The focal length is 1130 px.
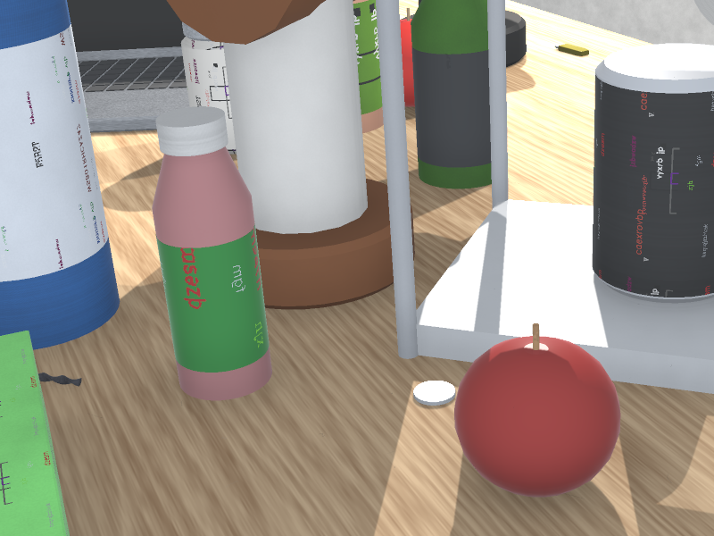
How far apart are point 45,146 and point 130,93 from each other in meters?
0.448

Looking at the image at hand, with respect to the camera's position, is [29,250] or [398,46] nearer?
[398,46]

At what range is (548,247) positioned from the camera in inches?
24.20

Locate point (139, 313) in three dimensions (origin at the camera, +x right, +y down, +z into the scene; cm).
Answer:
(-11.8, 2.4, 61.6)

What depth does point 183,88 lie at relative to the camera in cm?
99.0

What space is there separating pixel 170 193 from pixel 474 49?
29.2cm

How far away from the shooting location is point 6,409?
0.441m

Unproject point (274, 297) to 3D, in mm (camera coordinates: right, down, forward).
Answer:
(-44, 16, 601)

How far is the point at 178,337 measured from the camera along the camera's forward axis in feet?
1.708

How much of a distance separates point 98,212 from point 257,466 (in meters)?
0.190

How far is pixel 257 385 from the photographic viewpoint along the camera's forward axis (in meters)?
0.531

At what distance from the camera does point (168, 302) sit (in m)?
0.518

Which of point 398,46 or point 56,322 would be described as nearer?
point 398,46

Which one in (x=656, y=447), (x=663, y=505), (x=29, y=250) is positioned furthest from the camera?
(x=29, y=250)

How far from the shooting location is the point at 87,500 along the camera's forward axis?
46.1cm

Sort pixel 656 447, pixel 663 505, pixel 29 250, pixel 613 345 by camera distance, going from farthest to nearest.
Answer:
1. pixel 29 250
2. pixel 613 345
3. pixel 656 447
4. pixel 663 505

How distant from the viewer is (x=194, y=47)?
82.3 centimetres

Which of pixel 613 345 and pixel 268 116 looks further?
pixel 268 116

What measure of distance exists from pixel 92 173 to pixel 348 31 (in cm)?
15.2

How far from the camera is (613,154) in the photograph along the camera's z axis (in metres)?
0.529

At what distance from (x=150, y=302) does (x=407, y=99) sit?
0.355m

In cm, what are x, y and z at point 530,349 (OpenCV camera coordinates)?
(6.6, 3.1, 42.8)

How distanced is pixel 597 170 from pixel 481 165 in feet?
0.672
